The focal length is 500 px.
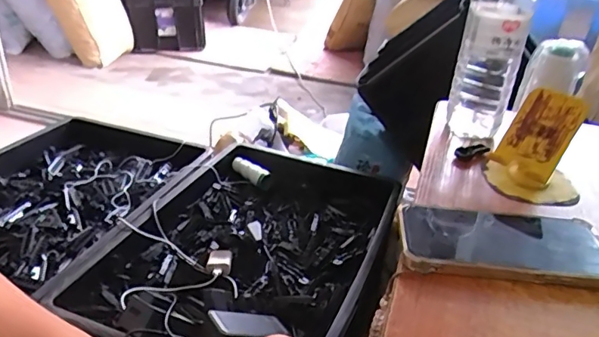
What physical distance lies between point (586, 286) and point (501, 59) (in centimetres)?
28.6

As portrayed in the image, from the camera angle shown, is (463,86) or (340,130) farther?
(340,130)

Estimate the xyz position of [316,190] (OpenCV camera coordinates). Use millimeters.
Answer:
(37, 47, 1092)

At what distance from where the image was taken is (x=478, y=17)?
55.6cm

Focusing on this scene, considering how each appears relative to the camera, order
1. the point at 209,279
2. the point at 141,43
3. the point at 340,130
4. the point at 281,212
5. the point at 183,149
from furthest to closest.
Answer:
the point at 141,43
the point at 340,130
the point at 183,149
the point at 281,212
the point at 209,279

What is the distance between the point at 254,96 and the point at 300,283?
62.05 inches

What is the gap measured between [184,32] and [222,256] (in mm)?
2115

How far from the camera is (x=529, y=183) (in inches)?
19.95

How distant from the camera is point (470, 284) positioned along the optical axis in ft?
1.252

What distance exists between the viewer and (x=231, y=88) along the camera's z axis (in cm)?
238.7

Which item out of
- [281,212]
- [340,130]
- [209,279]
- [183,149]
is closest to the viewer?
[209,279]

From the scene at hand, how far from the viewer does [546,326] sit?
13.73 inches

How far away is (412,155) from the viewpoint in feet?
3.663

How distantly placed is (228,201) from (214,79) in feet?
4.989

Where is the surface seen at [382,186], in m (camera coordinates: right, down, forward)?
(0.176, 0.038, 1.056)

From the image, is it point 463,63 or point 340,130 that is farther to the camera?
point 340,130

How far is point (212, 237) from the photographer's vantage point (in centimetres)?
93.0

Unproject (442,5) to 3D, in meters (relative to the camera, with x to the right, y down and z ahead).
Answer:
(0.330, -0.375, 1.138)

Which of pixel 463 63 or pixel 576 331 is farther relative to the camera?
pixel 463 63

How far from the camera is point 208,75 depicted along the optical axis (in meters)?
2.509

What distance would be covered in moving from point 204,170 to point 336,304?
0.439 m

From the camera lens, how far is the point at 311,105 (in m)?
2.171

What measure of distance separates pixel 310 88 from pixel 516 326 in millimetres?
2184
